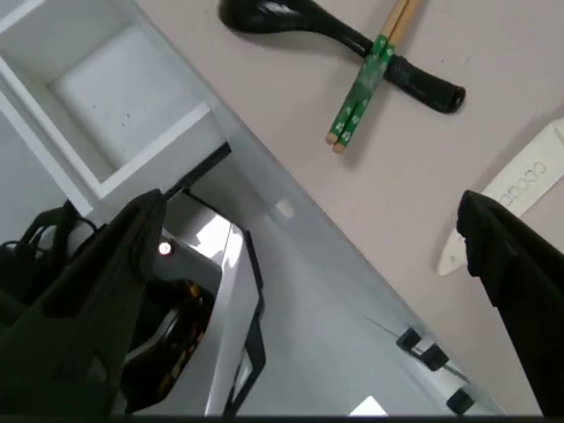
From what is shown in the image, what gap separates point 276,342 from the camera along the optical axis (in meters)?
0.86

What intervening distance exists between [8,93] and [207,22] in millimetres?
446

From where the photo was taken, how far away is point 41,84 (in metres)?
0.67

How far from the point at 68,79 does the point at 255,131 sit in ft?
2.07

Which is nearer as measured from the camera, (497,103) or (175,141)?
(497,103)

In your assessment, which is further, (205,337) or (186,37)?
(205,337)

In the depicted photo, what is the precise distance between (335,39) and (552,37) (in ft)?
0.46

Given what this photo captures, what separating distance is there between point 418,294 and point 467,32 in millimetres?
165

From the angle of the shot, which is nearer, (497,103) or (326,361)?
(497,103)

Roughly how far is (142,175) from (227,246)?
0.26 m

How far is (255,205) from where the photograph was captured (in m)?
0.89

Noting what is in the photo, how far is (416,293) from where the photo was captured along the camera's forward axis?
0.21 m

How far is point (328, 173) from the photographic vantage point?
22.4 centimetres

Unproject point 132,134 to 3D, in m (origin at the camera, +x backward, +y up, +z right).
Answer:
(-0.675, 0.135, -0.265)

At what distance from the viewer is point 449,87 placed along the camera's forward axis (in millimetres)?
221

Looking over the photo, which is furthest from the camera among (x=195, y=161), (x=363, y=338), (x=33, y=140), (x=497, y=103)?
(x=363, y=338)

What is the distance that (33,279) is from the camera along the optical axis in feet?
2.45

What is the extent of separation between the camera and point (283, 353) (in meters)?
0.86

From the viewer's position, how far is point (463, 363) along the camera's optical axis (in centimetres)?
21.0

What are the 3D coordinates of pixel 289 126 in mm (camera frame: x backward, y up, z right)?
(-229, 51, 4)

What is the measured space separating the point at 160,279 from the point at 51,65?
44.8 centimetres

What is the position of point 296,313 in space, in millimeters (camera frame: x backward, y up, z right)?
(-853, -228, 32)

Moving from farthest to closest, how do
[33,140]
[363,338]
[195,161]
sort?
[363,338] > [195,161] > [33,140]
